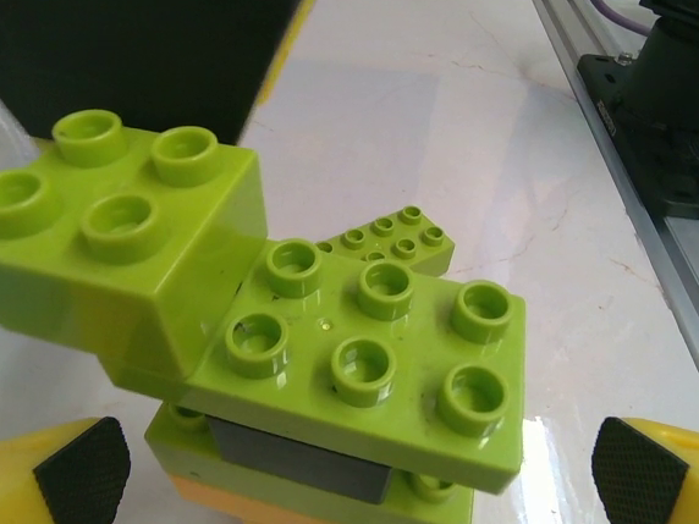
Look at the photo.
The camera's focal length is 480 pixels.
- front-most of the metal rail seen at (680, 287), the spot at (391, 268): the spot at (391, 268)
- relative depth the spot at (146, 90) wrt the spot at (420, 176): -20.9 centimetres
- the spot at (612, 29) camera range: 47.1 centimetres
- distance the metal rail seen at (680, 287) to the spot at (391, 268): 22.2 centimetres
